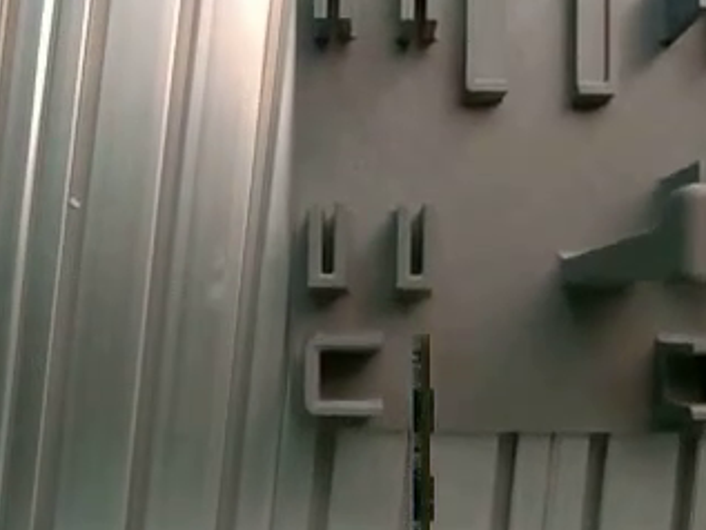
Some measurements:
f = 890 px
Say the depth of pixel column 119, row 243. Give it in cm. Approx. 38.6 cm.
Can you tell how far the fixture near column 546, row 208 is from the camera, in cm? Approx. 38.2 cm.
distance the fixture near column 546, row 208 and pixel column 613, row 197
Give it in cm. Approx. 2.9 cm.
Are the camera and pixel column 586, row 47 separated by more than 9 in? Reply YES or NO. YES.
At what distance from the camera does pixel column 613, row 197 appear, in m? Approx. 0.382 m.
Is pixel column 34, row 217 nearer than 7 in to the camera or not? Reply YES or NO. NO.
